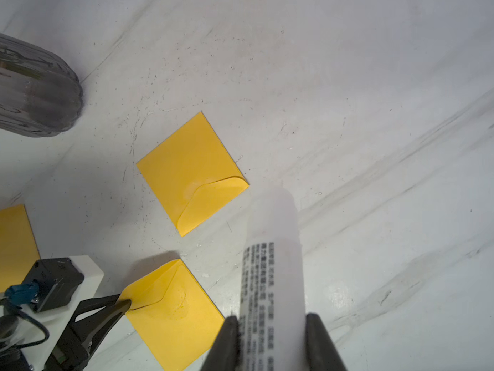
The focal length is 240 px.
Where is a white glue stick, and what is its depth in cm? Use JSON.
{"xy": [272, 368], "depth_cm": 7.1}
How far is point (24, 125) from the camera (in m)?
0.284
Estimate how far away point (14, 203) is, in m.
0.339
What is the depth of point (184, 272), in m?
0.320
